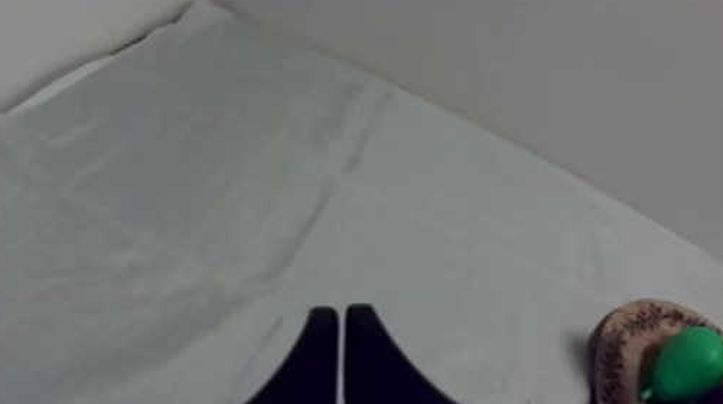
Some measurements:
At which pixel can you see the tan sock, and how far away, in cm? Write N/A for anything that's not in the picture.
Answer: N/A
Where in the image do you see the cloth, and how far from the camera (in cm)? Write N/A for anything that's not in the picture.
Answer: (207, 209), 42.3 cm
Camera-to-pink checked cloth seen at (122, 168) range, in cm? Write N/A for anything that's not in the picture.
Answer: N/A
